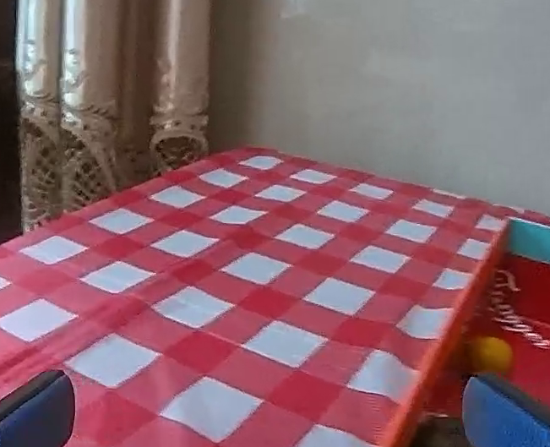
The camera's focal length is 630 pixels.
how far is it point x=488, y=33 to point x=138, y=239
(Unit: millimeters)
364 millimeters
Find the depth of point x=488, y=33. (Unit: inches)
21.2 inches
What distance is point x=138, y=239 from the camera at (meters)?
0.406 meters
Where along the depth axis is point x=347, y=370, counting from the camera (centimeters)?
28.8 centimeters
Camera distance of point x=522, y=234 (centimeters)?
33.2 centimeters
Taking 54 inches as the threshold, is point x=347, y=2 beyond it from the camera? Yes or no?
no
